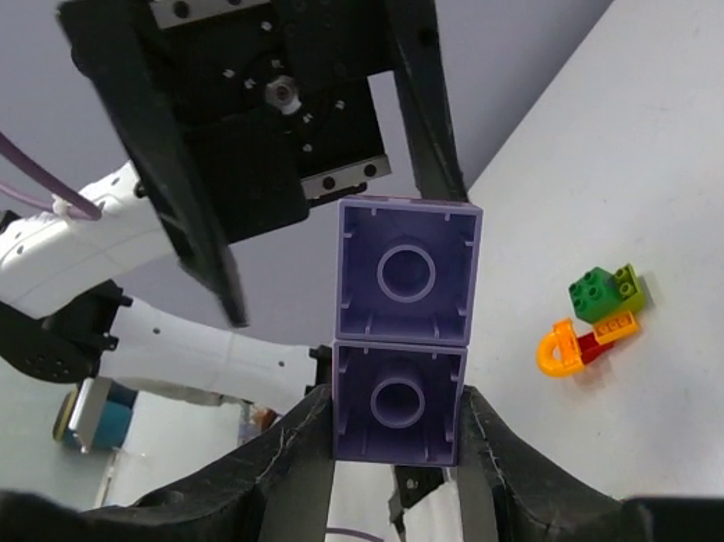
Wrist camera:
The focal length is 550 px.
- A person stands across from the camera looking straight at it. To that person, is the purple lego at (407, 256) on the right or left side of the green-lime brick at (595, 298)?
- right
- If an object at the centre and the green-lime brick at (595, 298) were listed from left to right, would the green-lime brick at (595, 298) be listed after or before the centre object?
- after
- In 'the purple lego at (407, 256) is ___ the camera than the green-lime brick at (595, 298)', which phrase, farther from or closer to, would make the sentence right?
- closer to
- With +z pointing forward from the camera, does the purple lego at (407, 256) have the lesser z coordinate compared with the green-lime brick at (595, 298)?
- yes
